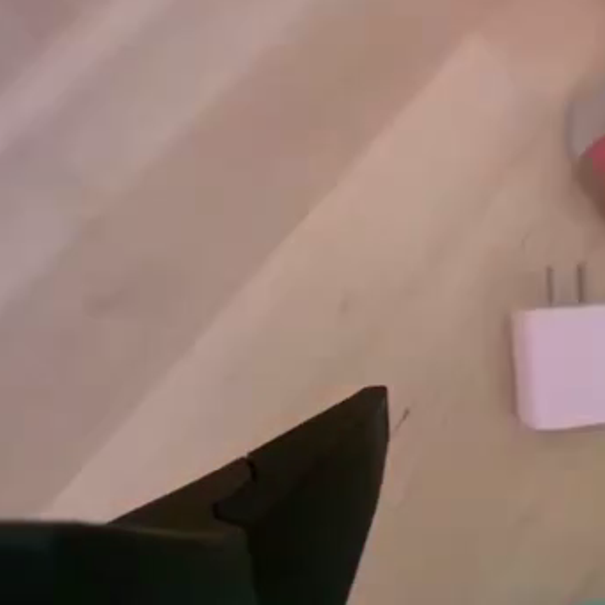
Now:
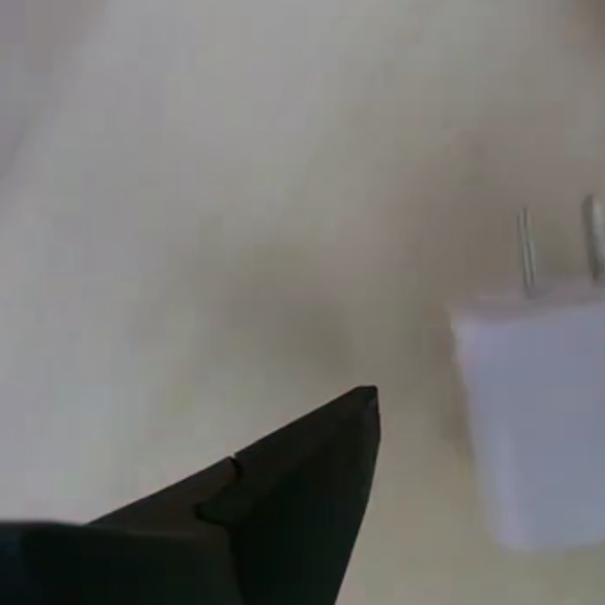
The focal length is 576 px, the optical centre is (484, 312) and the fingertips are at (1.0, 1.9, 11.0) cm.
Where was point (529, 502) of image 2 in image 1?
[548, 404]
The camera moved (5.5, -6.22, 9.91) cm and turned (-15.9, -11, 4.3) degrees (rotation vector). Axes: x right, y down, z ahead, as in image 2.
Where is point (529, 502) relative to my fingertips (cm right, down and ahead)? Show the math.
In image 1: (548, 404)
Lens distortion: small
Without the rotation = (548, 404) rotated by (15.9, 11, -4.3) degrees = (665, 234)
Disparity in y = 234 - 502 = -268 px
Pixels from centre = 234 - 312 = -78 px
Depth = (focal length * move down - pixels from centre * move ahead) / disparity = (576 * (-6.22) - (-78) * 9.91) / (-268) = (-3582.72 - (-772.98)) / (-268) = -2809.74 / (-268) = 10.5 cm
Right of the camera = (x - centre x) * depth / focal length = (529 - 484) * 10.5 / 576 = 0.8 cm
Down from the camera = (y - centre y) * depth / focal length = (502 - 312) * 10.5 / 576 = 3.5 cm
From the fingertips = (right, down, depth) - fingertips = (0.8, 3.5, 10.5) - (1.0, 1.9, 11.0) = (-0.2, 1.6, -0.5) cm
Between the fingers? maybe
